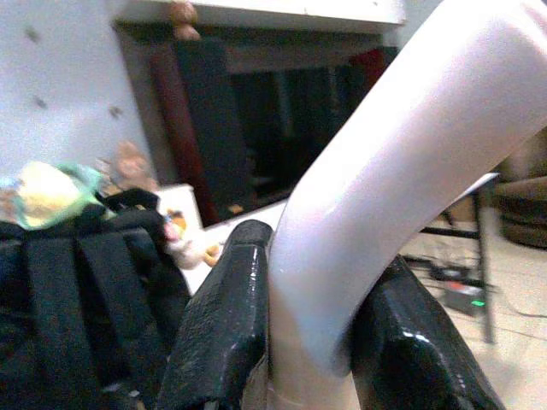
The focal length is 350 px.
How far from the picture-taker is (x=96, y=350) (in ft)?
1.195

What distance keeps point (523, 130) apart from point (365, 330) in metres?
0.044

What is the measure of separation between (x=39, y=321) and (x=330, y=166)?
382 millimetres

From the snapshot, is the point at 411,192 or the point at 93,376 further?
the point at 93,376

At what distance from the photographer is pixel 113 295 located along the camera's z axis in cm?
37.3

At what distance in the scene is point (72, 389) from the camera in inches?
13.69

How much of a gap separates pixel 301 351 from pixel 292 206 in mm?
29

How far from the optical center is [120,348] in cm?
37.6

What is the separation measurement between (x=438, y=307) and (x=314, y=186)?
3.1 centimetres

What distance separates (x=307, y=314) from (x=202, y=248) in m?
0.546

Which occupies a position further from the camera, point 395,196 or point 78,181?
point 78,181

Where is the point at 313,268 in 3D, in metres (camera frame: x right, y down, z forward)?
(0.008, 0.013, 0.064)

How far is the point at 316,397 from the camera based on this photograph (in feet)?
0.241

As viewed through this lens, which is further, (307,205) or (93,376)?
(93,376)

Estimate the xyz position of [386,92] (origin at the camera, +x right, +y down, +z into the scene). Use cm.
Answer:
(2.0, -1.9, 6.0)

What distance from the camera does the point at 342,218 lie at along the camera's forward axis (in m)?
0.062

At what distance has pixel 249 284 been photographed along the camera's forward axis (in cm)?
6.2

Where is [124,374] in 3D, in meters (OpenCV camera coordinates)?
(-0.163, 0.195, 0.384)

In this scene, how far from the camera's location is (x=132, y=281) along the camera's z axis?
387mm

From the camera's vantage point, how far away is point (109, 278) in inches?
14.76
